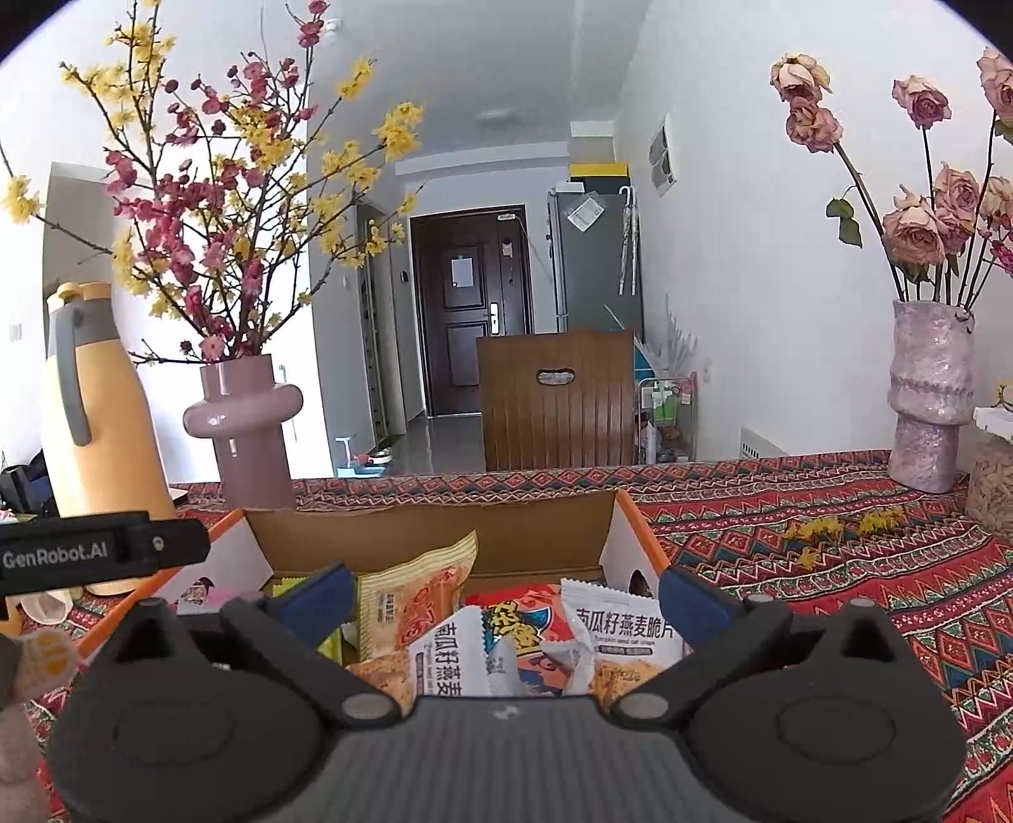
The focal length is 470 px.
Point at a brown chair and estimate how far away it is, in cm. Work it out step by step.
Location: (558, 399)
Endpoints: (479, 404), (635, 396)
Span in pixels = √((635 - 479)² + (404 - 396)²) = 156 px
Physical span ≈ 38.2 cm
Distance = focal length × physical span / span in pixels = 470 × 38.2 / 156 = 115.1 cm
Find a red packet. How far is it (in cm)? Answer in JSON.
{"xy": [529, 627], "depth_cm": 25.7}
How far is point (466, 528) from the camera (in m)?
0.356
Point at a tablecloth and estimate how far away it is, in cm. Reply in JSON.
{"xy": [824, 570], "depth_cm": 31.8}
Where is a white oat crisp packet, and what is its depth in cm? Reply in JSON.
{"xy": [624, 634], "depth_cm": 18.2}
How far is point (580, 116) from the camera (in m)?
2.912
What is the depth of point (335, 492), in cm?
60.2
